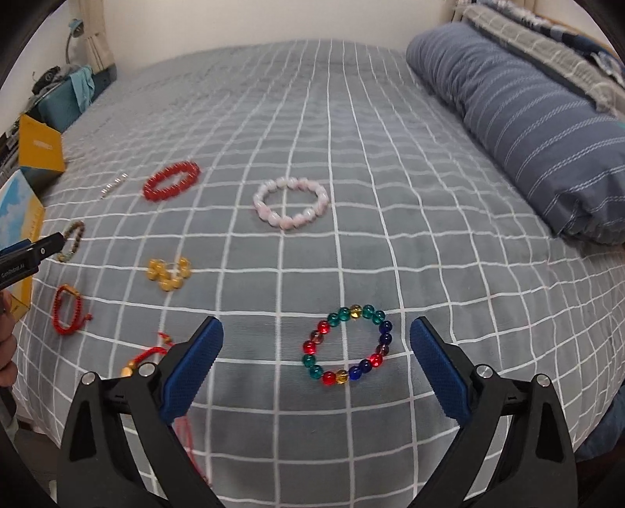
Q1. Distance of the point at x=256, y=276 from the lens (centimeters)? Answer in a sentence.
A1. The point at x=256, y=276 has a depth from the camera of 19.3 cm.

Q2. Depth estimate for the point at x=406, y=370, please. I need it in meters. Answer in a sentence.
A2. The z-distance from the camera to the point at x=406, y=370 is 0.159 m.

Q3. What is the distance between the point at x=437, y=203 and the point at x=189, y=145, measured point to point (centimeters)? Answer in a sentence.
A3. Taking depth into account, the point at x=437, y=203 and the point at x=189, y=145 are 36.8 cm apart.

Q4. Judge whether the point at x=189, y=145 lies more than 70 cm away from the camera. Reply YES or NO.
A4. NO

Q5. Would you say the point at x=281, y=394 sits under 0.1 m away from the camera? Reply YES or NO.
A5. NO

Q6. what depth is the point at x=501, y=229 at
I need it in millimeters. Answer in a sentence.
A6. Measured from the camera, the point at x=501, y=229 is 229 mm away.

